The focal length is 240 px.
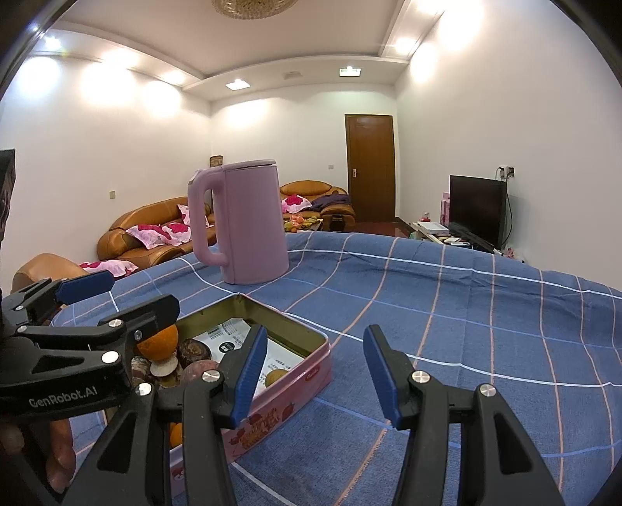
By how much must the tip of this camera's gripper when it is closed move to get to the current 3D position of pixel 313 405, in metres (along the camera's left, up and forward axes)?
(0.001, -0.081, 0.052)

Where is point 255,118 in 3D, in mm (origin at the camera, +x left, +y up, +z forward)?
(1082, 2770, 3732)

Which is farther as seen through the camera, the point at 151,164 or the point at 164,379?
the point at 151,164

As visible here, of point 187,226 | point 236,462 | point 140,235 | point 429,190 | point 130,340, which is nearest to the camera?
point 130,340

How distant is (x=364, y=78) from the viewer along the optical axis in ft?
10.388

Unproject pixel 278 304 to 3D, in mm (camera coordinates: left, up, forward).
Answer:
(51, -53, 341)

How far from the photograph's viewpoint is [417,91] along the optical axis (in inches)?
93.24

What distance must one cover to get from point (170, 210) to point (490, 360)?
3286 mm

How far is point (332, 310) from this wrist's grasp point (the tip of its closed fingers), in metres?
0.193

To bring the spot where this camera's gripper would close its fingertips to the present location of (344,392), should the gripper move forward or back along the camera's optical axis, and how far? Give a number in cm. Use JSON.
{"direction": "forward", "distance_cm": 6.3}

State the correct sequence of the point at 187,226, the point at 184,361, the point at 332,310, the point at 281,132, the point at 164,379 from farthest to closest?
the point at 281,132, the point at 187,226, the point at 332,310, the point at 184,361, the point at 164,379

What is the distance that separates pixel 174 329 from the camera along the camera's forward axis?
19.5 cm

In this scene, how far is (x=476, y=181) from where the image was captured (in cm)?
135.4

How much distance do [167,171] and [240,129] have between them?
173.7 cm

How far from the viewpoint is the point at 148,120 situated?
2208 millimetres

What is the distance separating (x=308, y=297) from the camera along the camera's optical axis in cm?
35.7

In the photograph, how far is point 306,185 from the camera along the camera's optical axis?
3862mm

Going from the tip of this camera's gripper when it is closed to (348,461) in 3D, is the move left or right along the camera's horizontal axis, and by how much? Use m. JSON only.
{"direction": "right", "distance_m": 0.024}

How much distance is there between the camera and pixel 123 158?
6.413 ft

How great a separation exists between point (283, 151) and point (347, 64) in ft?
6.435

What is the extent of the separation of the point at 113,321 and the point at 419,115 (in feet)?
11.708

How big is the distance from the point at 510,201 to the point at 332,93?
372.4 centimetres

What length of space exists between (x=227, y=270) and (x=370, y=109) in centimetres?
440.9

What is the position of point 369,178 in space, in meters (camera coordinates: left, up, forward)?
(-1.007, 1.608, 4.033)

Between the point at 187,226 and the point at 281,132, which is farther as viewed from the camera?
the point at 281,132

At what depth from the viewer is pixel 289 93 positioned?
11.589 feet

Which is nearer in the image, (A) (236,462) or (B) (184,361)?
(A) (236,462)
